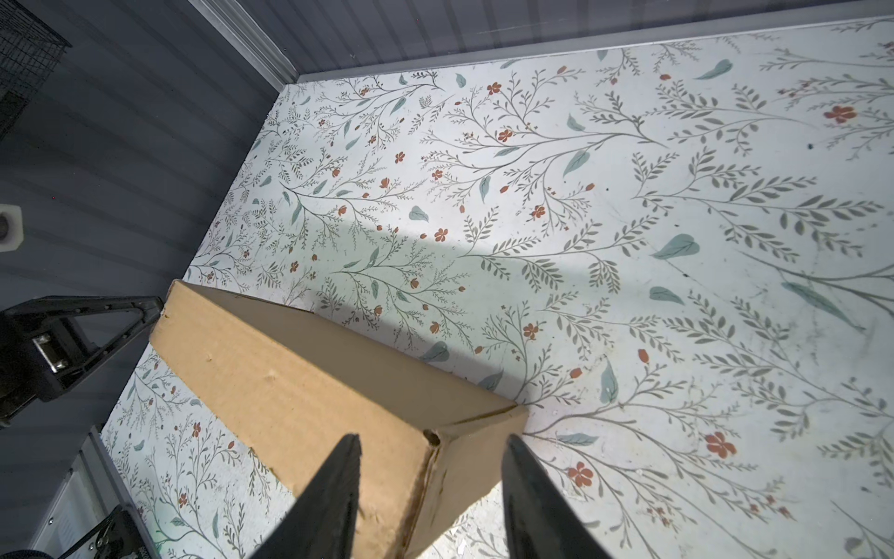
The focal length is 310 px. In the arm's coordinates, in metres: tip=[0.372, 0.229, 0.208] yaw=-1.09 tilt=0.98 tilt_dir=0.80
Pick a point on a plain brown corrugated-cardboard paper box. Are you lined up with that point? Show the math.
Plain brown corrugated-cardboard paper box: pixel (293, 379)
Spot straight below the gripper: (531, 436)
Error right in the picture ~ -0.101 m
Error up in the picture ~ 0.030 m
Picture right, in the arm's axes = (cos(yaw), sin(yaw)) = (cos(-1.09), sin(-1.09)) = (0.462, -0.887)
Picture up, in the arm's axes = (-sin(yaw), cos(yaw)) = (0.887, 0.462)
Move = error right * picture right + error up * picture up = -0.101 * (0.462, -0.887) + 0.030 * (0.887, 0.462) = (-0.020, 0.103) m
Goal = tip + move = (0.372, 0.229) + (-0.020, 0.103) = (0.352, 0.332) m
Length of the move = sqrt((-0.020)**2 + 0.103**2) = 0.105 m
Lined up (within 0.02 m)? 0.105 >= 0.02, so no
